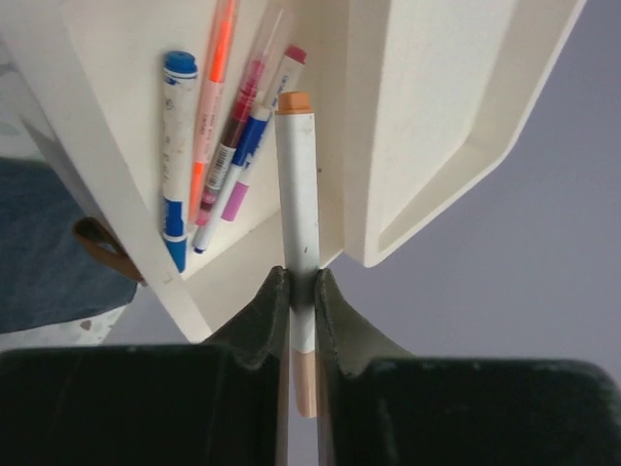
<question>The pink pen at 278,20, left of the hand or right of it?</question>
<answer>Left</answer>
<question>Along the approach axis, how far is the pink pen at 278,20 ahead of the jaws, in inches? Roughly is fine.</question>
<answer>6 inches</answer>
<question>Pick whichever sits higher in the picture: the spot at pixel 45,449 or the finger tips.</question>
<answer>The finger tips</answer>
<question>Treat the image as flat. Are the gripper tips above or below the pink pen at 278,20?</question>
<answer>Below</answer>
